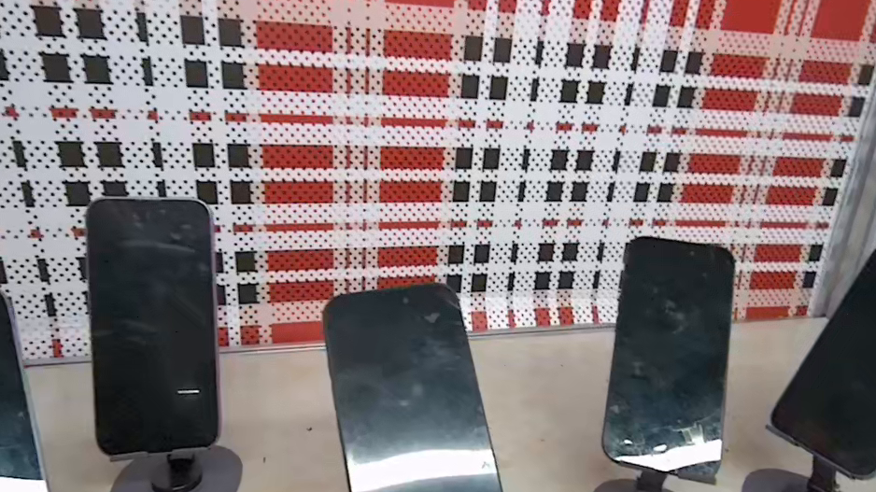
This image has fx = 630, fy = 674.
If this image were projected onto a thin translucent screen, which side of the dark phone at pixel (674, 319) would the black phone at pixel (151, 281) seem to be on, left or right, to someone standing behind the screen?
right
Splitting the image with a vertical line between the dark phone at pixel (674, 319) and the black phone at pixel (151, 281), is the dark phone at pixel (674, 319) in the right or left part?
right
